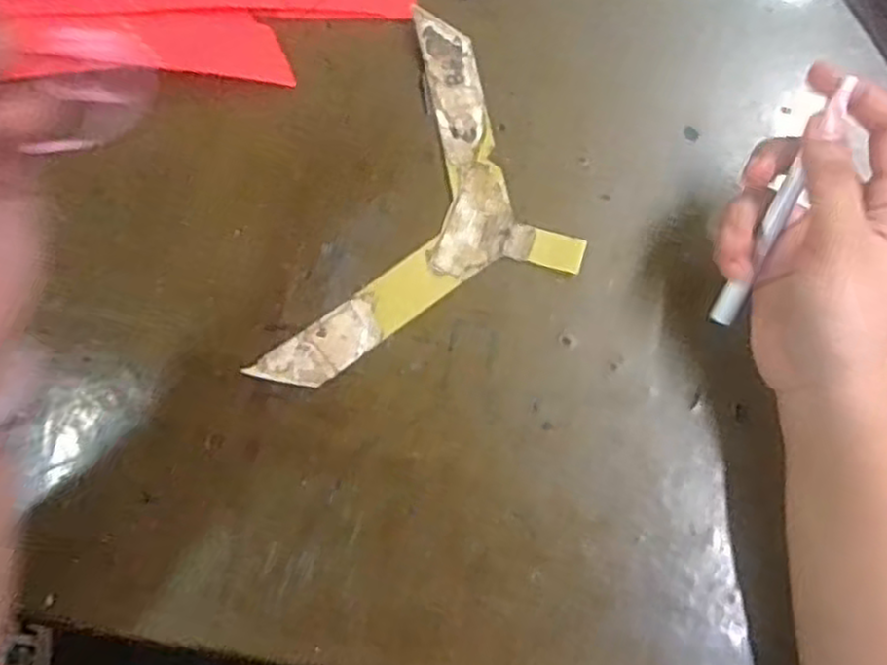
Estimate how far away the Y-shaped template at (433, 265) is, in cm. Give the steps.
Endpoints: (445, 21), (273, 384)
Physical span ≈ 19.5 cm
Apparent span = √((445 − 273)² + (384 − 21)²) = 402 px
Focal length ≈ 730 px
Distance from the camera = focal length × physical span / apparent span = 730 × 19.5 / 402 = 35.4 cm
